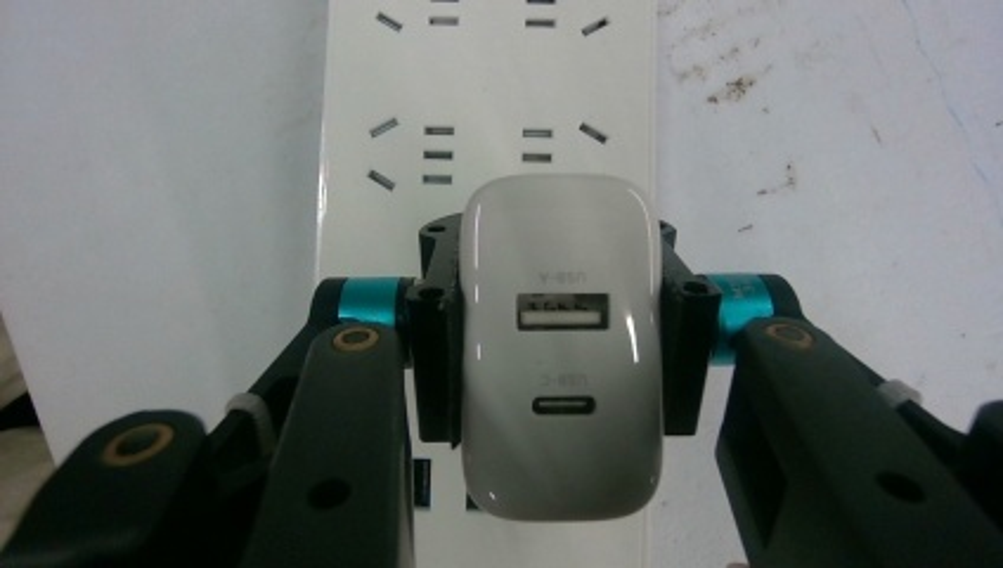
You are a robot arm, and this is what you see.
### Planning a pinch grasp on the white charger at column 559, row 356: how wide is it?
Around 3.2 centimeters.

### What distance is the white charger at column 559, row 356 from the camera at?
Around 8.4 centimeters.

